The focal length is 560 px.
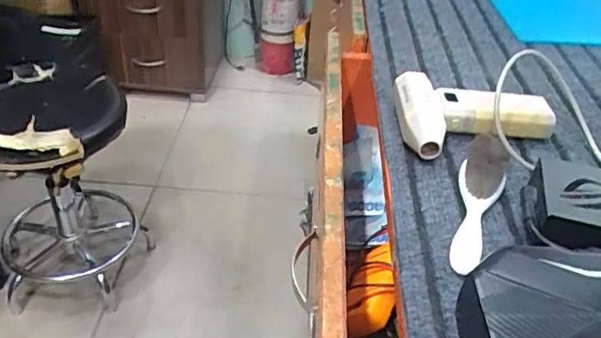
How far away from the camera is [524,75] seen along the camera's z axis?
0.623m

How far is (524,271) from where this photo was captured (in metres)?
0.319

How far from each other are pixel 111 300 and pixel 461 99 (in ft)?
3.340

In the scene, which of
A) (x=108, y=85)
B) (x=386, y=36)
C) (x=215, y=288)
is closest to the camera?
(x=386, y=36)

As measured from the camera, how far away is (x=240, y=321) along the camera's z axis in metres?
1.296

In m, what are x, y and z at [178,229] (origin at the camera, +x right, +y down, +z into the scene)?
(-0.338, 0.167, 1.542)

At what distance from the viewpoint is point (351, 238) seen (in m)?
0.649

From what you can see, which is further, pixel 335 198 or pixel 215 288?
pixel 215 288

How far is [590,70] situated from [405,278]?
0.419m

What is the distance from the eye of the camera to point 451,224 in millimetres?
420

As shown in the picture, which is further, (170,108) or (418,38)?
(170,108)

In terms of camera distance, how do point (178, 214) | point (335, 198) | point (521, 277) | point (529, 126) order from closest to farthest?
1. point (521, 277)
2. point (335, 198)
3. point (529, 126)
4. point (178, 214)

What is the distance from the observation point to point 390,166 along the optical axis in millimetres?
475

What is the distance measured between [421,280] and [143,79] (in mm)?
1820

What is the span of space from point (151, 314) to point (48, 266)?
281 millimetres

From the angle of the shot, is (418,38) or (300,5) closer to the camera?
(418,38)

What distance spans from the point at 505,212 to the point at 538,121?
0.363ft

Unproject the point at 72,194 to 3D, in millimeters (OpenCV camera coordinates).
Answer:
(-567, 62, 1377)

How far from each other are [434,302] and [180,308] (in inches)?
41.76

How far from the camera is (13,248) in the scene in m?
1.373

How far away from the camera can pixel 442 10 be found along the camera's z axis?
762mm

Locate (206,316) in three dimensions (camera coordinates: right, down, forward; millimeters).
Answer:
(-222, 346, 1306)

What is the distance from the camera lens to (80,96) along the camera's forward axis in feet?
3.858
